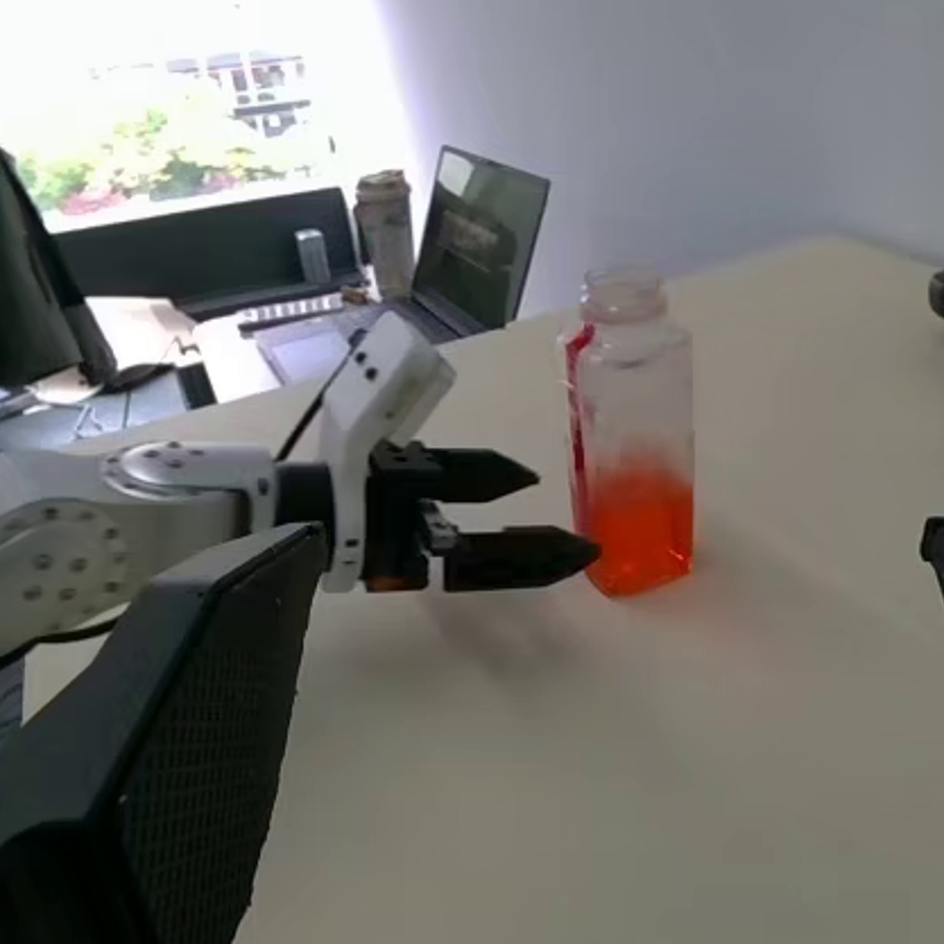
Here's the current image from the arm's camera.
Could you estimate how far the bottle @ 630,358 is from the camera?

38.1 cm.

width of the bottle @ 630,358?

5.7 cm.

